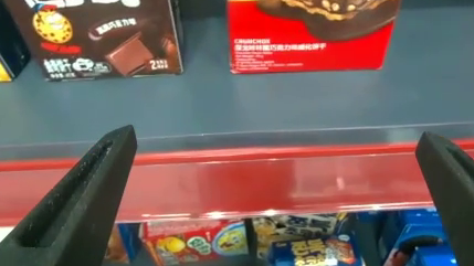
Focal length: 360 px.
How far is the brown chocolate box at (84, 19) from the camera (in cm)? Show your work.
True span ≈ 9.6 cm
Endpoints: (13, 19), (175, 19)
Span in pixels = 175 - 13 = 162 px
Depth = focal length * true span / span in pixels = 360 * 9.6 / 162 = 21.3 cm
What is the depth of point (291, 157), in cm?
20.3
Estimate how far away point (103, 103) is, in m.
0.23
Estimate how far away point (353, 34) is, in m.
0.22
